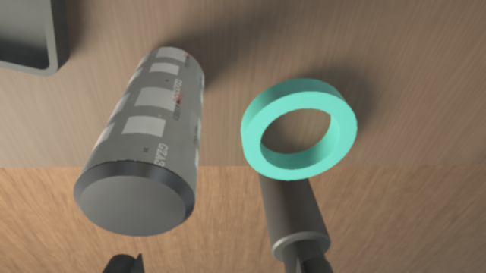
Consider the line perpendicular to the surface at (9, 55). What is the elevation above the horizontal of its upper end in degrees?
2 degrees
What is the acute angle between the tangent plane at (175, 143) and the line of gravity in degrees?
0 degrees
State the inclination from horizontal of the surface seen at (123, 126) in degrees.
90 degrees
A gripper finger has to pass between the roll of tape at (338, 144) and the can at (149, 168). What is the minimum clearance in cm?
5 centimeters
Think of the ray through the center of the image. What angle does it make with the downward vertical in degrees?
39 degrees
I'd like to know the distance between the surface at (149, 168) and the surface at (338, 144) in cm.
20 centimeters
